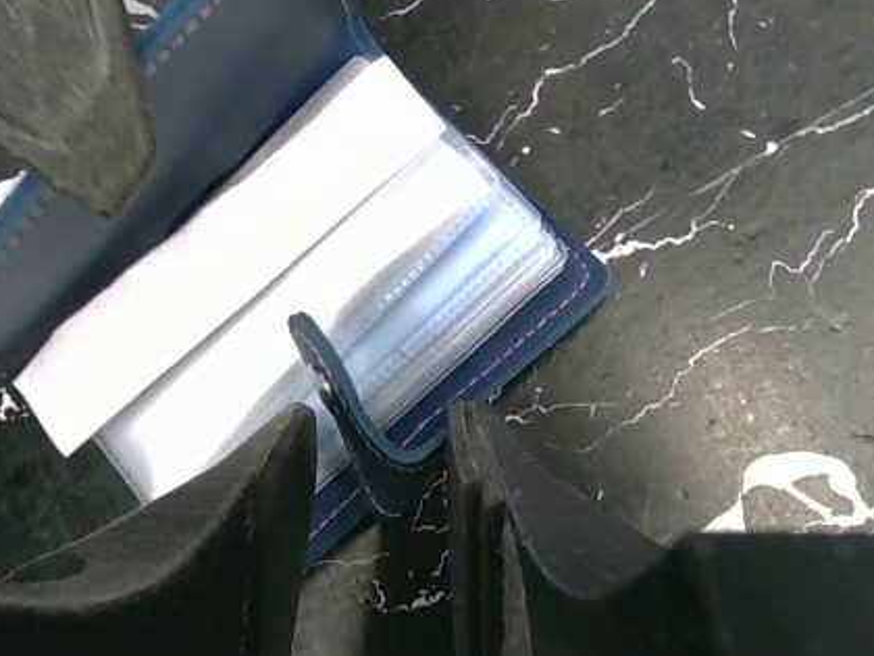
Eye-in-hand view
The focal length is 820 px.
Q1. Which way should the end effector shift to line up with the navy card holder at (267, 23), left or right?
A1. Looks like left.

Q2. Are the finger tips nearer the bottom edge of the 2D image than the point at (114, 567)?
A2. No.

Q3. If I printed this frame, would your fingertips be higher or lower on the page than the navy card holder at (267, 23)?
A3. In the frame, the fingertips appear lower than the navy card holder at (267, 23).

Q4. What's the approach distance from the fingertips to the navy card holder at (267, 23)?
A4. About 0.059 m, forward only.

